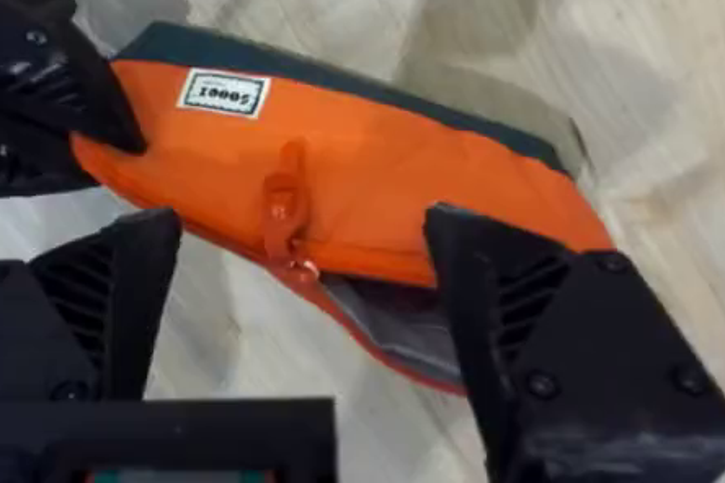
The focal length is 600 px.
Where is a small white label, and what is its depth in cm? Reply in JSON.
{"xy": [222, 92], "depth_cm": 25.5}
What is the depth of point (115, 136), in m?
0.231
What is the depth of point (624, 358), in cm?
11.4
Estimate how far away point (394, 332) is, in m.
0.230
